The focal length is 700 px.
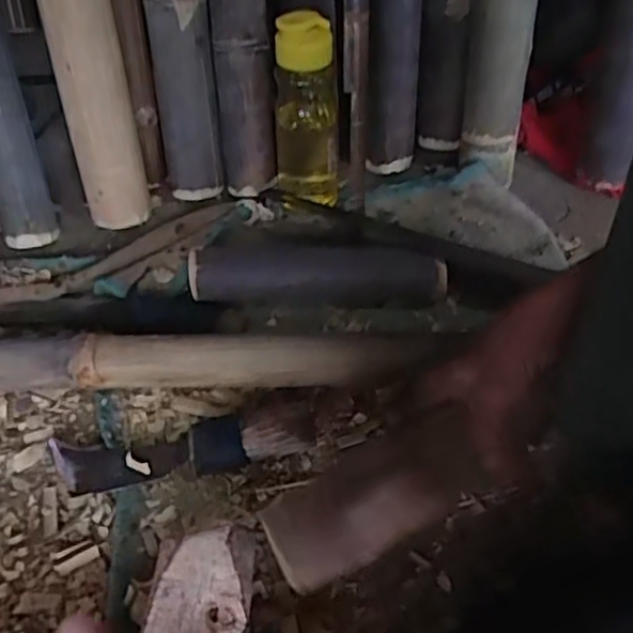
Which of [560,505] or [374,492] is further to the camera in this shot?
[560,505]

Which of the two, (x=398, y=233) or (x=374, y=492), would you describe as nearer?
(x=374, y=492)

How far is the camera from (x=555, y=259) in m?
0.769

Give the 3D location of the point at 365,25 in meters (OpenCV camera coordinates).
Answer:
(0.049, -0.296, 0.725)

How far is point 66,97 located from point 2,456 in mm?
374

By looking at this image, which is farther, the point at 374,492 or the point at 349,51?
the point at 349,51

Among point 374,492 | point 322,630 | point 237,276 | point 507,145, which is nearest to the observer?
point 374,492

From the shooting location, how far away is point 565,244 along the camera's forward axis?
814mm

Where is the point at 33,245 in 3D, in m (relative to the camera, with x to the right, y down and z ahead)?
(-0.315, -0.079, 0.779)

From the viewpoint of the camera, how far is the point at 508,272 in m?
0.744

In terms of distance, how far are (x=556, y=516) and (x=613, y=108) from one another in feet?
1.538

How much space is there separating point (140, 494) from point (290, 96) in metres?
0.449

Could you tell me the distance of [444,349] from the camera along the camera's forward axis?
652mm

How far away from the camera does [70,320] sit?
2.355 feet

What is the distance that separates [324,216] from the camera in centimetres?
78.3

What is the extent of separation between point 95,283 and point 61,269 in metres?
0.047

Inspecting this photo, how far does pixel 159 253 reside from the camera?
0.769 metres

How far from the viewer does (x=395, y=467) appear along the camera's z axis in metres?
0.495

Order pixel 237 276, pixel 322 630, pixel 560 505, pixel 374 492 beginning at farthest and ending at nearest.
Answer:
pixel 237 276 > pixel 560 505 > pixel 322 630 > pixel 374 492

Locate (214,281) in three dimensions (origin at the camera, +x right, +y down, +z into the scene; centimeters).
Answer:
(-10.4, -3.5, 71.1)

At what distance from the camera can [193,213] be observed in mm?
805

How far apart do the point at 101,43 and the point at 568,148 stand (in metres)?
0.569

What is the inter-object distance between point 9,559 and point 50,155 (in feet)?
1.834
